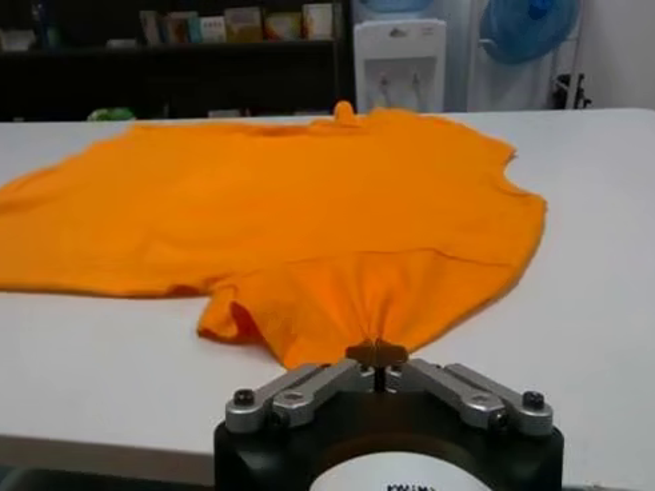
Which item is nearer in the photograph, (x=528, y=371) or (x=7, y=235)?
(x=528, y=371)

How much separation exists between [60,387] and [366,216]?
23.6 cm

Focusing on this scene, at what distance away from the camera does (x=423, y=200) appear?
14.95 inches

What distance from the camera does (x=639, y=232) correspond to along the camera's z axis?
12.23 inches

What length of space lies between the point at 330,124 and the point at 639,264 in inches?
16.53

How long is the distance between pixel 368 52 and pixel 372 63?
0.120 ft

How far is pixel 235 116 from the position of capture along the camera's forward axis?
6.268 feet

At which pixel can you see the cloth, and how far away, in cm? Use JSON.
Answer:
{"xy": [310, 227], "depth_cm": 35.6}

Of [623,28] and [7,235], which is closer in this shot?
[7,235]

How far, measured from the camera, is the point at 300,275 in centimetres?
27.1

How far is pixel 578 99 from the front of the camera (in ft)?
5.320

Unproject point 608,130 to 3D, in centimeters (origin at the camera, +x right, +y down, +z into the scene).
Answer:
(36.0, -14.7, 53.4)

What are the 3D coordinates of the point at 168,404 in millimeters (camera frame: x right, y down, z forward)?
(-76, 76, 213)

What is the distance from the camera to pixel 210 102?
6.513ft

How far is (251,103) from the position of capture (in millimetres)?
1956

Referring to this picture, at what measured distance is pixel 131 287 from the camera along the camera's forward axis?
0.300 meters

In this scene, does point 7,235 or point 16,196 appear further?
point 16,196

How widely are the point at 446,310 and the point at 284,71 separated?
1.807 m
